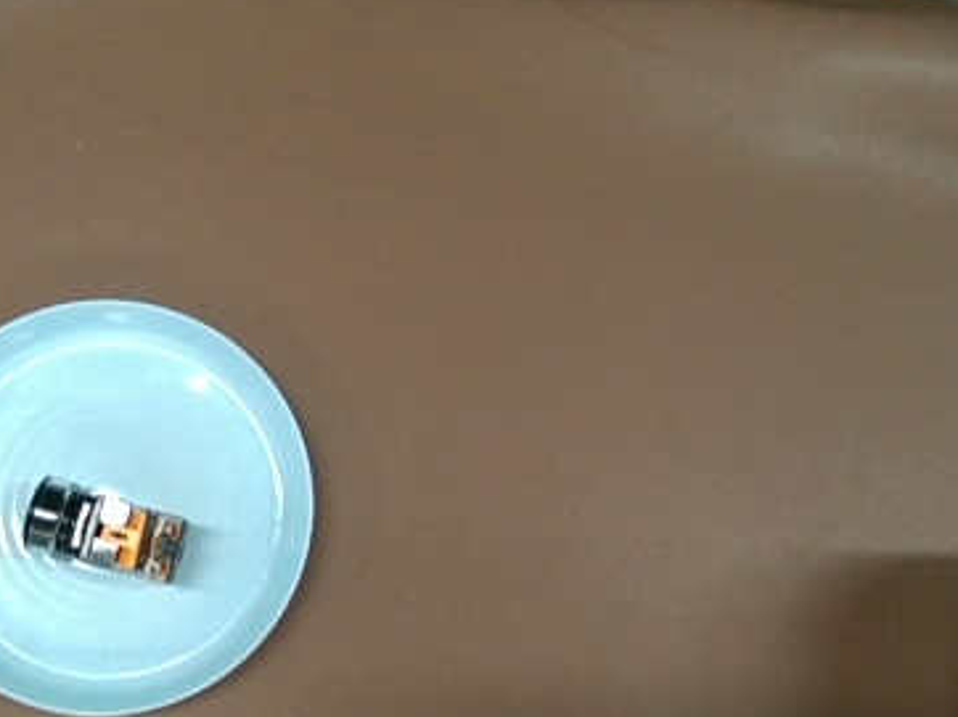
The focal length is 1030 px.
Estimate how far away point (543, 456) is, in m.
0.493
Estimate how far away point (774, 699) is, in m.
0.488
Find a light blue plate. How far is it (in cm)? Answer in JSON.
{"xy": [128, 400], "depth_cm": 47.7}
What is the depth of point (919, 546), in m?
0.503
